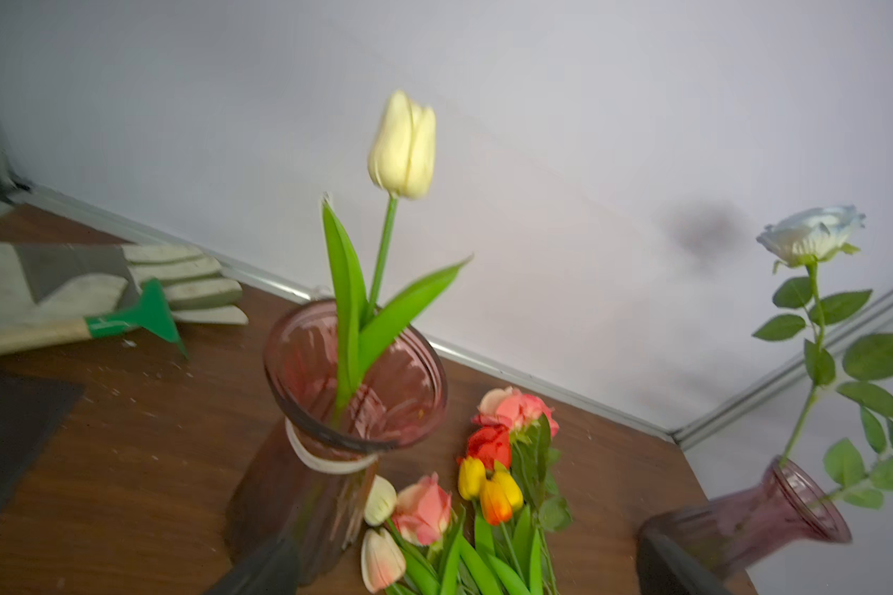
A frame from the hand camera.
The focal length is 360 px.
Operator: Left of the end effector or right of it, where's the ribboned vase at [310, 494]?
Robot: left
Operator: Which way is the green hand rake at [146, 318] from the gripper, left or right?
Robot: left
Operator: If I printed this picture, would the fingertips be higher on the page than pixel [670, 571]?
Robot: yes
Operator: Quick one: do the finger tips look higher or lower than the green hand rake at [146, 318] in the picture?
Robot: lower
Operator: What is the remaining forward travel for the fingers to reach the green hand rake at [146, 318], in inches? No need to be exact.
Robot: 10
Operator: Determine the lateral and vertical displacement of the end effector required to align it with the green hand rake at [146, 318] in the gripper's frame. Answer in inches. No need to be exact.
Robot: 12 to the left, then 2 down
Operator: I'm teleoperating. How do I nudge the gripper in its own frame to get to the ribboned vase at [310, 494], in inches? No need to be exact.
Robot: 4 to the left, then 4 down, then 4 forward
